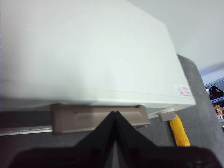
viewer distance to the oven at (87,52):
19 cm
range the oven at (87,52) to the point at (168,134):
48 cm
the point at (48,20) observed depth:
17 cm
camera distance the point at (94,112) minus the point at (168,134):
-38 cm
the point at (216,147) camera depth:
75 cm
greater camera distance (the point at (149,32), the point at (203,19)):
the point at (203,19)
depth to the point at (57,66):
16 cm
